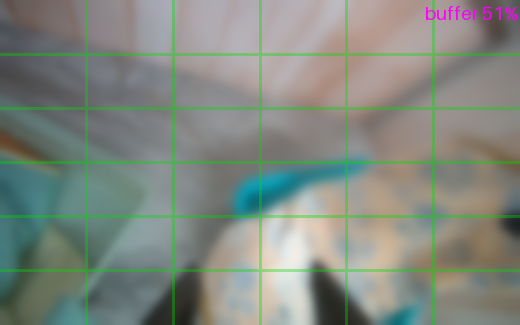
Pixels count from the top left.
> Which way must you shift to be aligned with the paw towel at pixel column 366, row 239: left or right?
right
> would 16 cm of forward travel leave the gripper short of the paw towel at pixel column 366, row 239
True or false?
false
